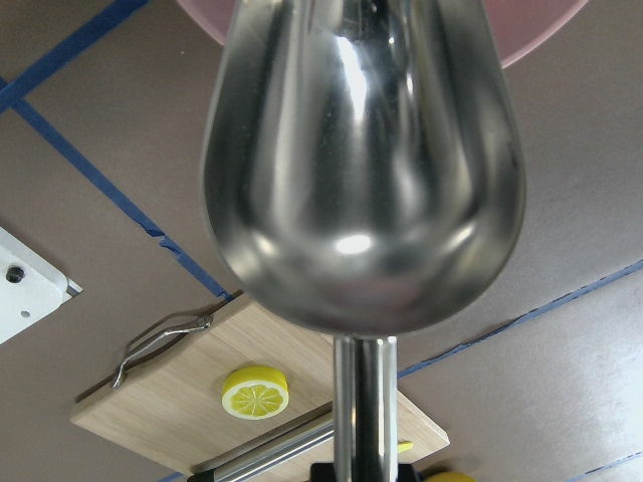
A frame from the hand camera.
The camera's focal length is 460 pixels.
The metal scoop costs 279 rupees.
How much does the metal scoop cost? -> The metal scoop costs 279 rupees.
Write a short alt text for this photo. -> A shiny metal scoop hangs over a taped tabletop with a wooden board, a yellow lemon piece and a pink bowl.
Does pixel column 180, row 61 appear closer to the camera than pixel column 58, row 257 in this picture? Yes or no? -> Yes.
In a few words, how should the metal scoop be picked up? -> Grip it firmly by the handle.
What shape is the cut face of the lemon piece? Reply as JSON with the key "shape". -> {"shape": "round"}
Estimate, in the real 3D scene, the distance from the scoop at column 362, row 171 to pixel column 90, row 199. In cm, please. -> Around 27.7 cm.
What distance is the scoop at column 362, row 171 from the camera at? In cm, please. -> Around 9.3 cm.
